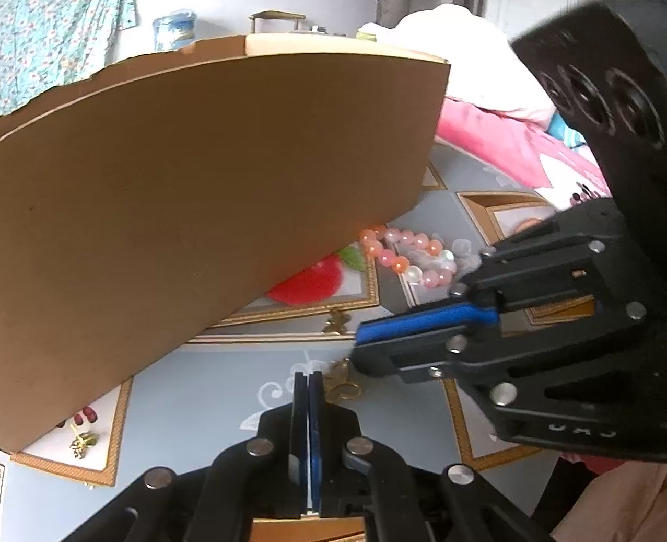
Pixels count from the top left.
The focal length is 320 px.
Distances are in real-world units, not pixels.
The straight-line distance between the spot at 529,356 and the spot at 448,122 is 35.3 cm.
Seen from the camera, the spot at 132,348 lies at a depth of 10.5 cm.
Measured point to point, the spot at 282,220 and the spot at 73,177 are 8.4 cm apart.
